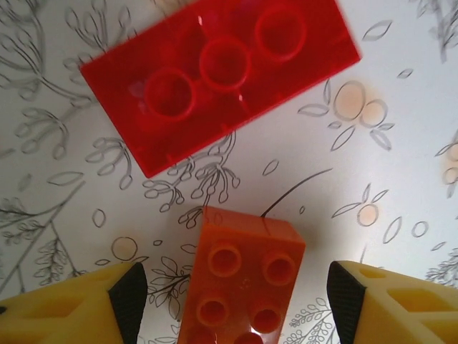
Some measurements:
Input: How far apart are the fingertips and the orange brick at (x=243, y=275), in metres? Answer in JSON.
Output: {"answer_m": 0.012}
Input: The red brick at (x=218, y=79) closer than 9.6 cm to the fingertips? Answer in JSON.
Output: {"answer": true}
